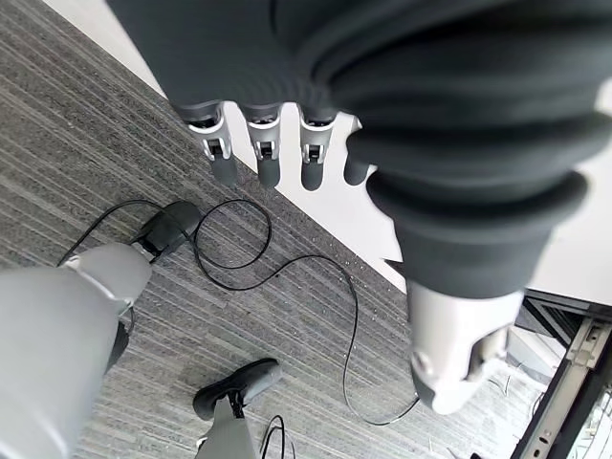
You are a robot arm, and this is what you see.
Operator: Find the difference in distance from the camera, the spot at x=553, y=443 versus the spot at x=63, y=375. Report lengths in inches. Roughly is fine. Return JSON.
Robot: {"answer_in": 4}
